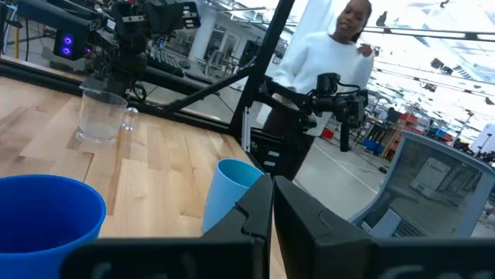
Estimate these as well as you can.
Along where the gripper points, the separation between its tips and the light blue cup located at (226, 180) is 7.5 inches.
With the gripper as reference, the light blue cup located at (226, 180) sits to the left.
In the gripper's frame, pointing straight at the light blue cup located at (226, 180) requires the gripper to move down.
